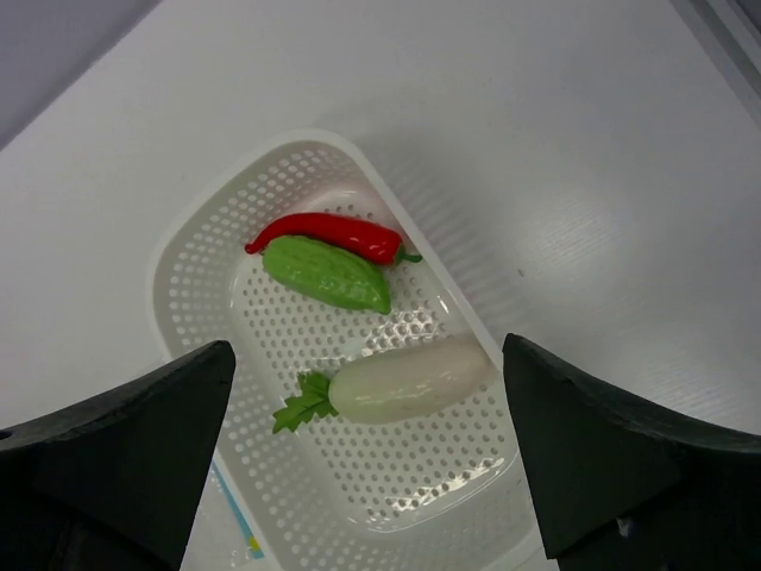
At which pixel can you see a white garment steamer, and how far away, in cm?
I don't see any white garment steamer in this image.
Do you see a white perforated basket anywhere? True or false?
True
